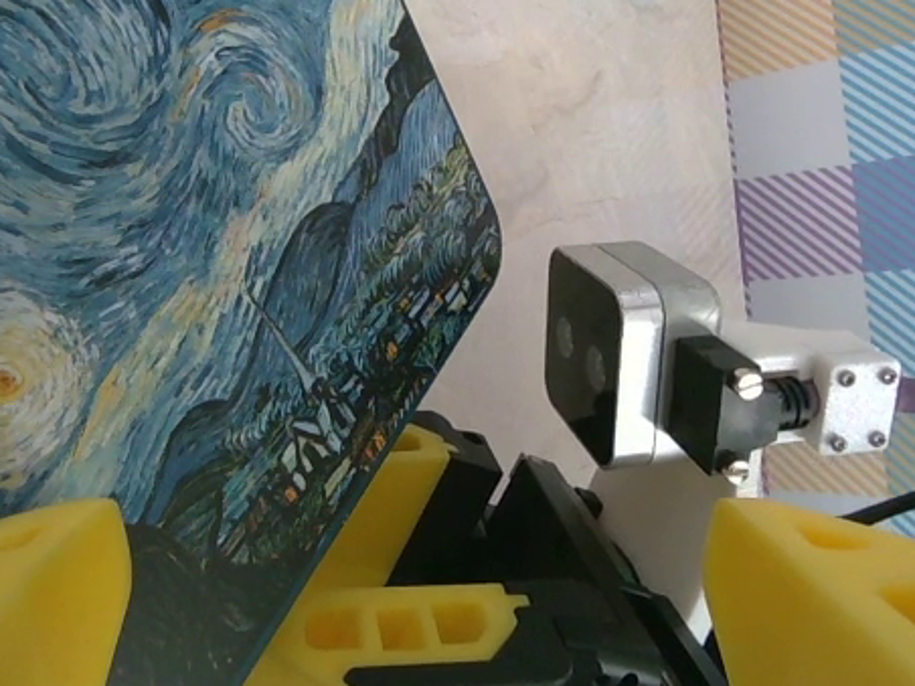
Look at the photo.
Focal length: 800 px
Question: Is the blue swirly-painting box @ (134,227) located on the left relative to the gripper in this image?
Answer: Yes

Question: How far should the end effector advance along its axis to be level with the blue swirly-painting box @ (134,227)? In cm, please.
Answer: 3.2

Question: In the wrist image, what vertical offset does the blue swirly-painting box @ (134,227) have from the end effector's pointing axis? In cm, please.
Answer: up 2.6

